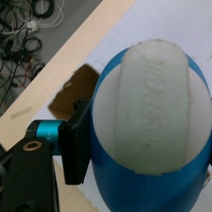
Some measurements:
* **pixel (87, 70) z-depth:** 31.8cm
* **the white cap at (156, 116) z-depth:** 6.2cm
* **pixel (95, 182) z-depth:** 43.4cm
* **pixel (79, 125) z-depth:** 8.2cm
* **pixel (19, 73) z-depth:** 134.2cm
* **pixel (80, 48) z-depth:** 52.6cm
